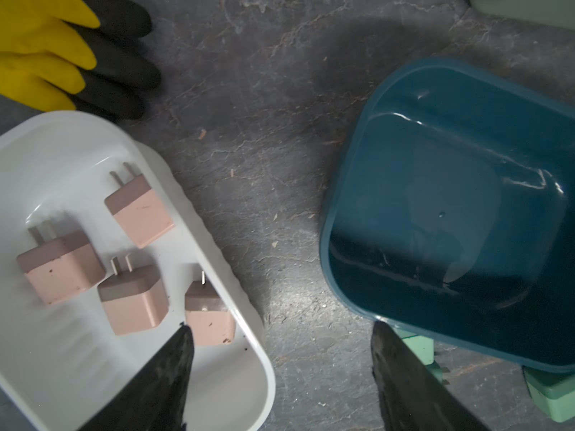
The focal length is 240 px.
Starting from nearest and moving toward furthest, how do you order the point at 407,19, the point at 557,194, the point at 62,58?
the point at 62,58 → the point at 407,19 → the point at 557,194

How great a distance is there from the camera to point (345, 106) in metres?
0.210

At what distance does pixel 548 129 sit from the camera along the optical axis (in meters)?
0.178

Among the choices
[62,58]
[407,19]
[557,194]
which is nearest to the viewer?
[62,58]

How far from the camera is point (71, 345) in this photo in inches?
7.84

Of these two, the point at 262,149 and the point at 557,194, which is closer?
the point at 262,149

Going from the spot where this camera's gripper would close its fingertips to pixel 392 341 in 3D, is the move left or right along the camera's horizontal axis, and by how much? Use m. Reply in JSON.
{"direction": "right", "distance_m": 0.039}

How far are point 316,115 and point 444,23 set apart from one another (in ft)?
0.424

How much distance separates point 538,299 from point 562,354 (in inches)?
2.25

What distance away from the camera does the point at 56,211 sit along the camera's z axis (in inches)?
7.91

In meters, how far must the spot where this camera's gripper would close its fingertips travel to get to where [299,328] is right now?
0.155

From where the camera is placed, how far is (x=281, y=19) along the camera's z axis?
0.195m

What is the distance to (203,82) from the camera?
197 millimetres

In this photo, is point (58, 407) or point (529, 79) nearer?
point (58, 407)

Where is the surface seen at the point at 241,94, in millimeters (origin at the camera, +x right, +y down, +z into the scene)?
(-39, -96, 201)

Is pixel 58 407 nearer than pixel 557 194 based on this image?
Yes

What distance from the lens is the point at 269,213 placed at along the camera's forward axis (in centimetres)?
22.0

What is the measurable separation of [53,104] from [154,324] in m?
0.178

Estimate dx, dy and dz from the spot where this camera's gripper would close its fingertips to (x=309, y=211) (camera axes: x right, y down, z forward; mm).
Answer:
(23, -52, 126)

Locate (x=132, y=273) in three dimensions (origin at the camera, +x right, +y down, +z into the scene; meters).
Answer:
(-0.134, 0.046, 0.203)

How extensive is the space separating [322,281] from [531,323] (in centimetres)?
19.2

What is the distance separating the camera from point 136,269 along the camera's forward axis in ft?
0.680

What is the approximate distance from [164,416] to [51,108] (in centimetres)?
21.9

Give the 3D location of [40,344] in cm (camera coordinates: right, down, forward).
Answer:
(-19.2, 9.4, 18.0)

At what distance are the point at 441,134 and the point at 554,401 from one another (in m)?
0.268

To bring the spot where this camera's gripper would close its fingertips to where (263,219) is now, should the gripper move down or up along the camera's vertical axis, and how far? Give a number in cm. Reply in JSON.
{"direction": "up", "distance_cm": 4.6}

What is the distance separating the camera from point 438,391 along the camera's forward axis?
66 millimetres
